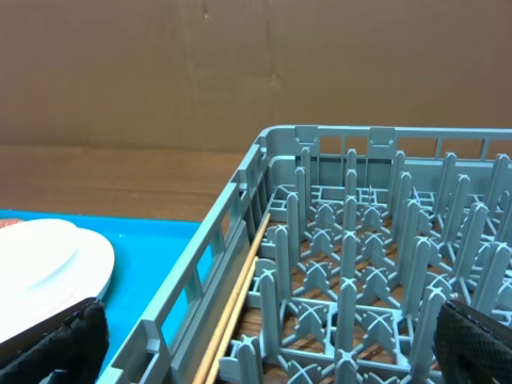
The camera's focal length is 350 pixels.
Measured against the wooden stick at (234, 305), does the tray at (148, 241) sit left or right in the frame?
Left
In the frame, is the tray at (148, 241) to the right or to the left of the dish rack at (430, 214)?
Left
To reach the wooden stick at (234, 305), which vertical direction in the picture must the dish rack at (430, 214) travel?
Down
Is the wooden stick at (234, 305) down or up from the tray at (148, 241), going by the image?
Down
